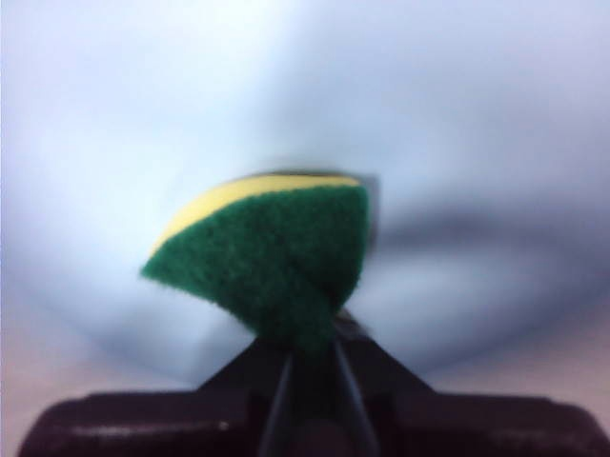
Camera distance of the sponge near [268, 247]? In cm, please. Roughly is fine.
It's roughly 11 cm from the lens.
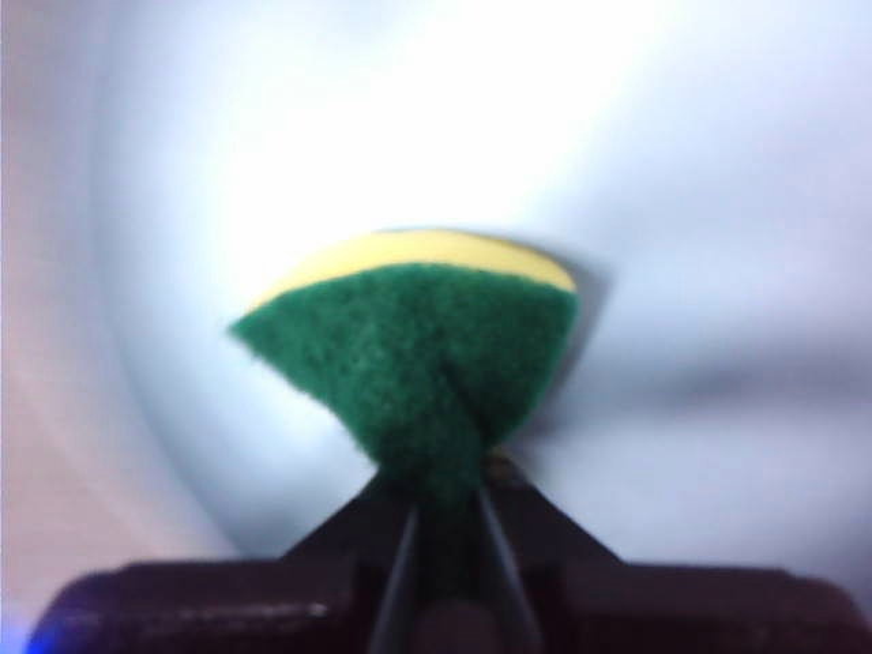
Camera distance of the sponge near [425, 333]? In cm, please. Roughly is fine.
It's roughly 12 cm from the lens.
